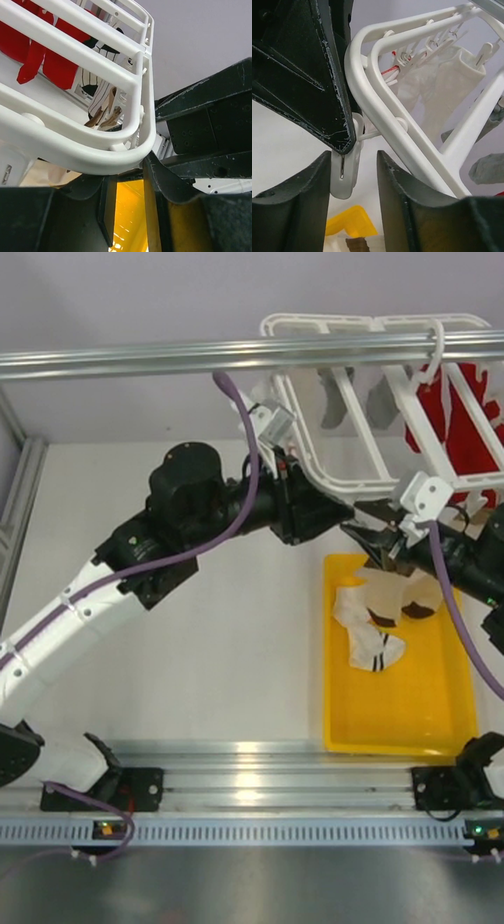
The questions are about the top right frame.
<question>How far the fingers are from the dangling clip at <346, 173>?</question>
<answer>0.022 meters.</answer>
